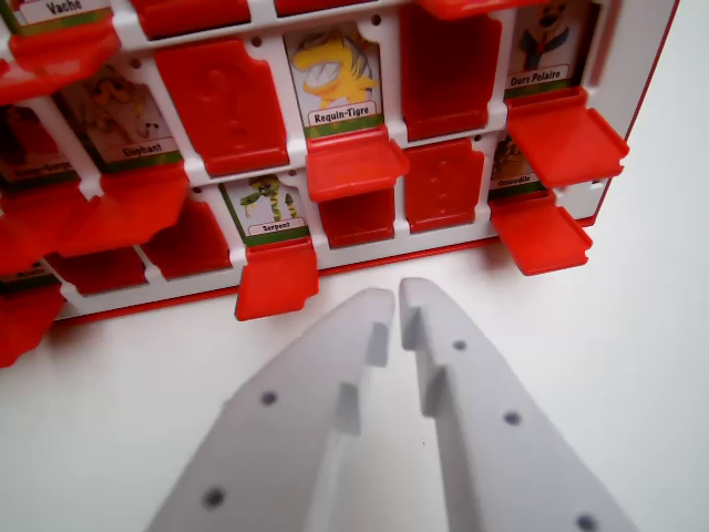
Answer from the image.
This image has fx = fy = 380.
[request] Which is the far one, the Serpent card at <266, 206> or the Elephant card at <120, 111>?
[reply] Between the Serpent card at <266, 206> and the Elephant card at <120, 111>, the object deeper in the scene is the Serpent card.
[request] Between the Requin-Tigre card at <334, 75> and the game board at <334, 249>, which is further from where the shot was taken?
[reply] For the game board at <334, 249> versus the Requin-Tigre card at <334, 75>, the deeper object is the game board.
